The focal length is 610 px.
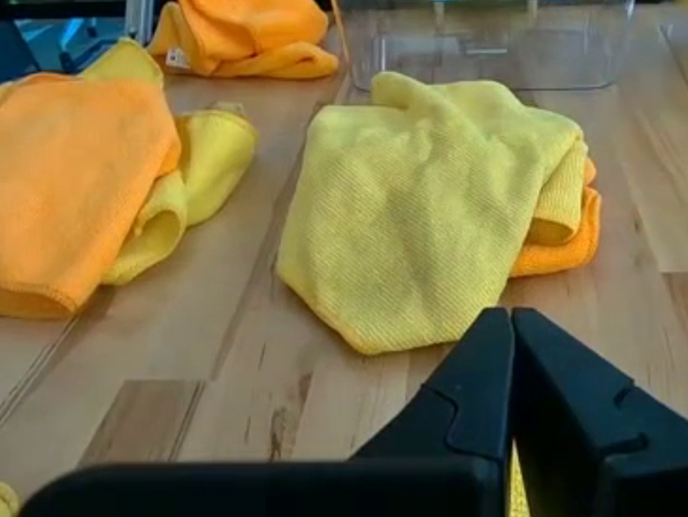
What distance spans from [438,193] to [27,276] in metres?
0.215

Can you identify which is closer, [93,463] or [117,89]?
[93,463]

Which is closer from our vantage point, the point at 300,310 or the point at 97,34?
the point at 300,310

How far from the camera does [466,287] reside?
28.9 cm

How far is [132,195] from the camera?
37.3 centimetres

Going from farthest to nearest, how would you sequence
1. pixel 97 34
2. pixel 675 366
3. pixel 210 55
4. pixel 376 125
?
pixel 97 34, pixel 210 55, pixel 376 125, pixel 675 366

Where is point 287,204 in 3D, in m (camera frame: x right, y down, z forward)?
(-0.035, -0.035, 0.412)

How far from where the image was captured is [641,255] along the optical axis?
1.059 feet

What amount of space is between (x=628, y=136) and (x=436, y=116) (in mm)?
171

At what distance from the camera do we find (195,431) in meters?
0.283

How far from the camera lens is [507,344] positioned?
0.282 ft

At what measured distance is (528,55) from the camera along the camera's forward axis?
0.494m

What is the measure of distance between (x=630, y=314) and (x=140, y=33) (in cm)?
61.7

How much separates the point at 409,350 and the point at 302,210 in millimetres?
100

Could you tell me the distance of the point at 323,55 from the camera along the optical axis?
558 mm

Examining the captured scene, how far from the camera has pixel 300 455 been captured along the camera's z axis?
0.264 meters

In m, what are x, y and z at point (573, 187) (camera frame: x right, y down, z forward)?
(0.126, -0.039, 0.320)

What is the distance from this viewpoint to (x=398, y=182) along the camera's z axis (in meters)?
0.326

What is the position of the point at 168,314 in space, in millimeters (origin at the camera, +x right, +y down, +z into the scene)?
(-90, 29, 346)

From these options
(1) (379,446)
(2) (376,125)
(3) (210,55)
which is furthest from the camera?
(3) (210,55)

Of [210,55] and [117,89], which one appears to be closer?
[117,89]

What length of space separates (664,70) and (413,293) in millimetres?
374

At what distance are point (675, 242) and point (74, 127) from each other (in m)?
0.366
